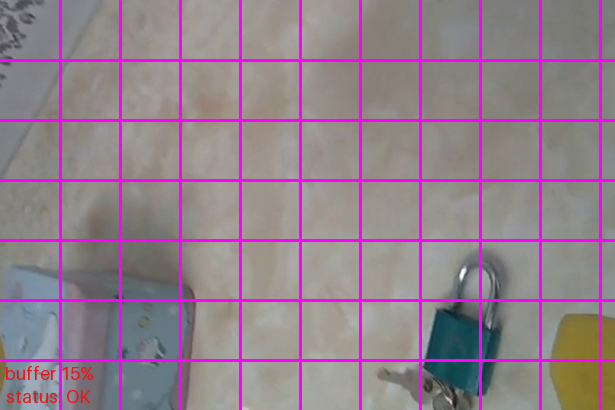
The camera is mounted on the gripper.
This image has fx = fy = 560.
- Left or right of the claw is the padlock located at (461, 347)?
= right
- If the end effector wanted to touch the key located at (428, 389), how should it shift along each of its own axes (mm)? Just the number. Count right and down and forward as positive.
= +62, +118, +87
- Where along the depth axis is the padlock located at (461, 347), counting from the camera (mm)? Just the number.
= 207
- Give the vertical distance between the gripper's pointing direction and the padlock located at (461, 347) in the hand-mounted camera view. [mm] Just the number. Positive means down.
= +90
